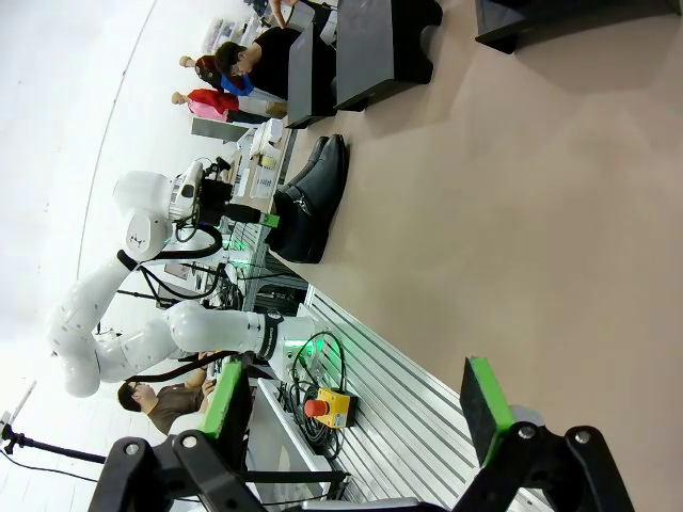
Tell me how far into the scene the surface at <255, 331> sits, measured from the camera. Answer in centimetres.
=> 98.1
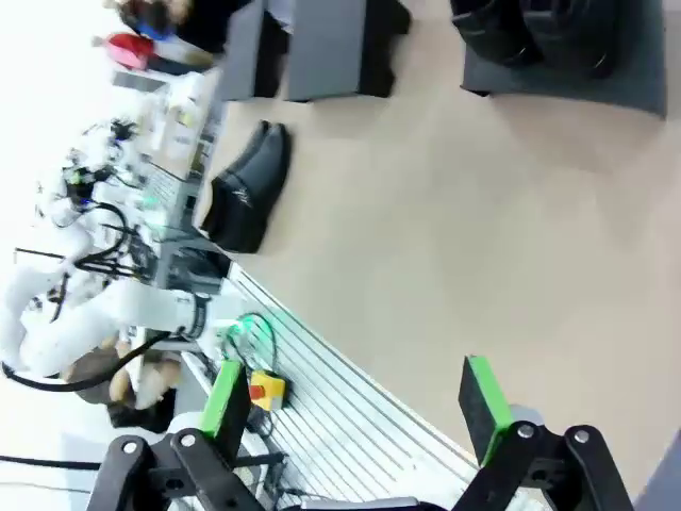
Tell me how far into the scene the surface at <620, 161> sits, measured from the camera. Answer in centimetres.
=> 28.7
